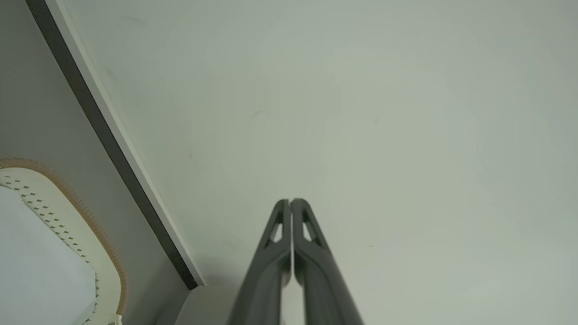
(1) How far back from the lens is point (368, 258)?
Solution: around 74.0cm
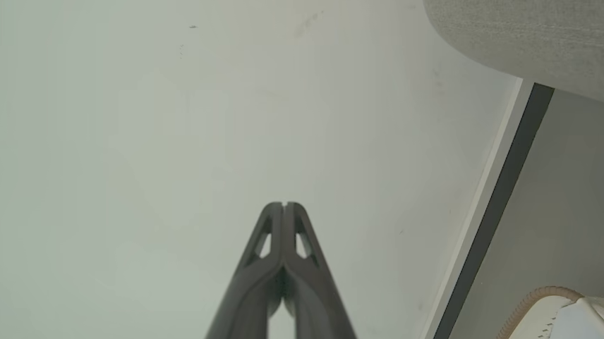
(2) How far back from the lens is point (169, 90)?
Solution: around 53.6cm
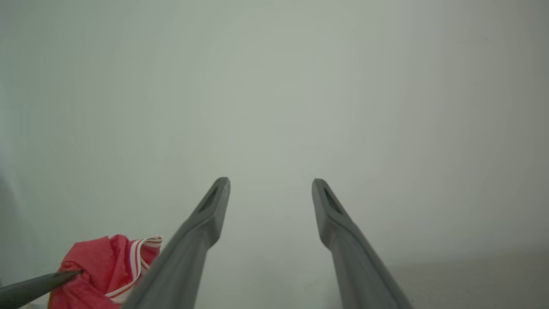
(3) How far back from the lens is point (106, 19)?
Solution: around 57.7cm
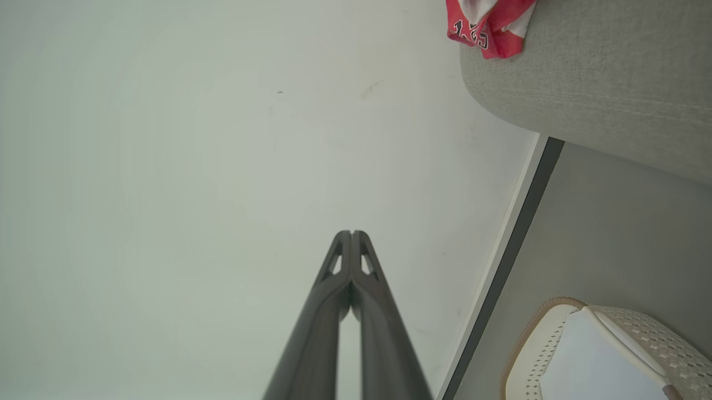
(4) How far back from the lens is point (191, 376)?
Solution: around 83.2cm
